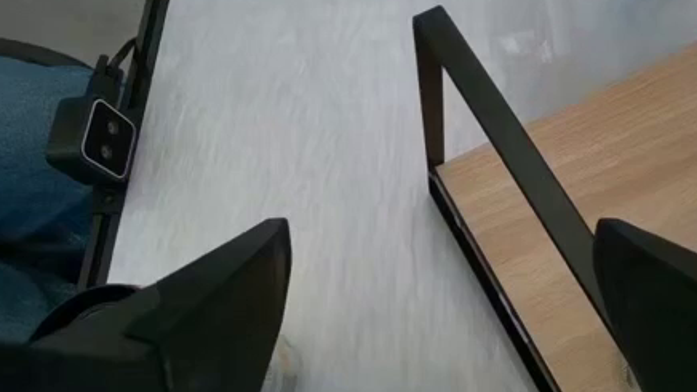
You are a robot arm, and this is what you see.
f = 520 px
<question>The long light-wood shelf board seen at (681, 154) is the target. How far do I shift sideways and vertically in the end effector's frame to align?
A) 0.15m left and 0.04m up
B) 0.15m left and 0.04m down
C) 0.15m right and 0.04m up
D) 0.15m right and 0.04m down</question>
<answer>D</answer>
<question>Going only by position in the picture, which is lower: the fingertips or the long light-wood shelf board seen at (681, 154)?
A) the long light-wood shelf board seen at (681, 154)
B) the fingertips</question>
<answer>B</answer>
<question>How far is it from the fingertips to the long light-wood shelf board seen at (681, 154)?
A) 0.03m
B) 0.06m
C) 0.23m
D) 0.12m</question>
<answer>C</answer>
